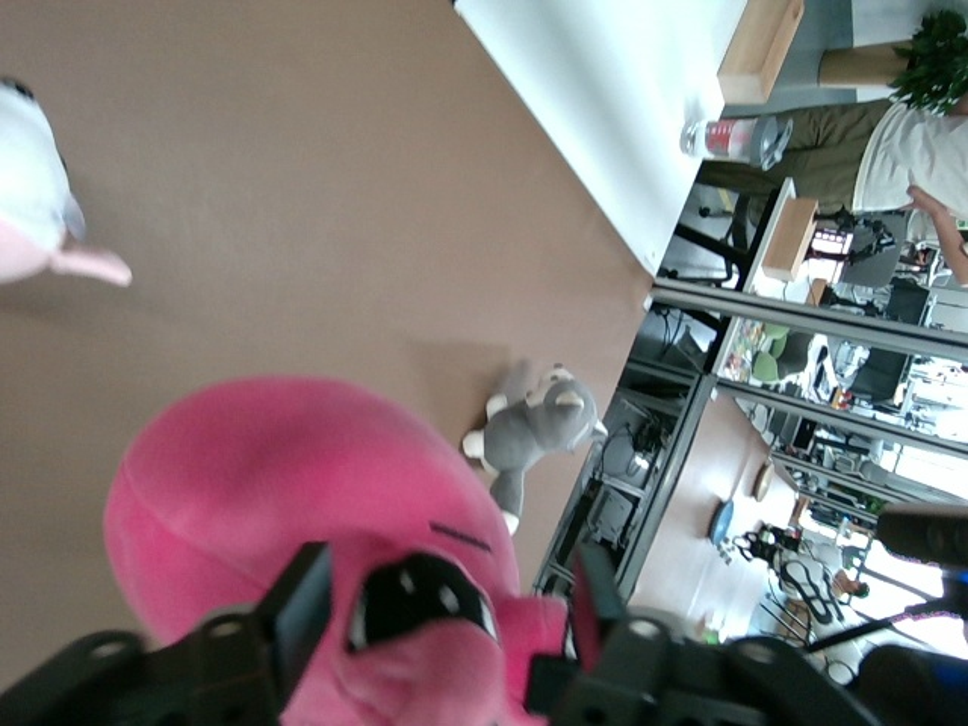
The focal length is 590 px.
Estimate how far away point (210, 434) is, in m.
0.194
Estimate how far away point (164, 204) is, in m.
0.497
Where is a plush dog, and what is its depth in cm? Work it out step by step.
Location: (555, 416)
Edges: (493, 474), (580, 382)
Span in the image = sqrt((580 - 493)^2 + (474 - 382)^2) = 127 px
Physical span ≈ 19.6 cm
Depth = focal length * physical span / span in the image = 590 * 19.6 / 127 = 91.1 cm
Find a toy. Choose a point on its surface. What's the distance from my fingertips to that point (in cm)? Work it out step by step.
Where the fingertips would meet: pixel (451, 591), depth ≈ 16.4 cm
Toy: pixel (257, 468), depth ≈ 18.7 cm
Ahead = object depth - fingertip depth = 18.7 - 16.4 = 2.3 cm
Right of the fingertips ≈ -6.3 cm
Down from the fingertips ≈ -3.1 cm
Straight-line distance = sqrt(ahead^2 + right^2 + down^2) = sqrt(2.3^2 + (-6.3)^2 + (-3.1)^2) = 7.4 cm
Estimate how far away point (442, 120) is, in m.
0.708
